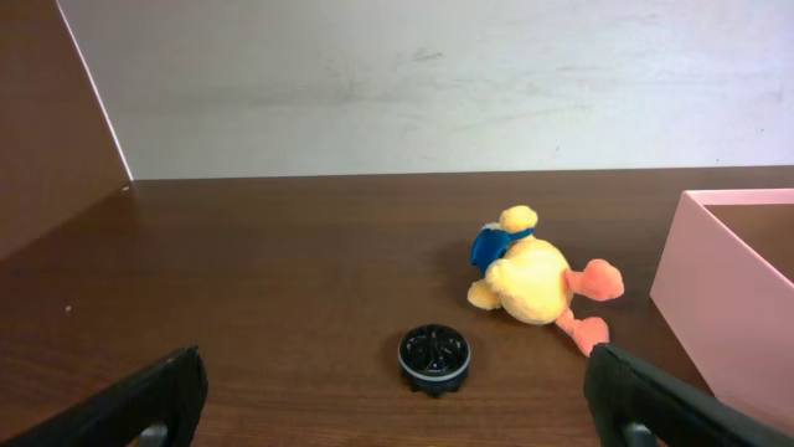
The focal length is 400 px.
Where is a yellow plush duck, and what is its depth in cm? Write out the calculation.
Location: (530, 283)
Opposite edges: (475, 244), (600, 300)
Size in the image = √((600 - 475)² + (300 - 244)²) = 137 px
Physical size ≈ 10.7 cm
Distance from the camera = focal length × physical size / size in the image = 400 × 10.7 / 137 = 31.2 cm
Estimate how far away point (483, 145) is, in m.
0.596
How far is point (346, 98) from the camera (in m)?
0.580
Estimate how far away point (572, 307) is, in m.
0.350
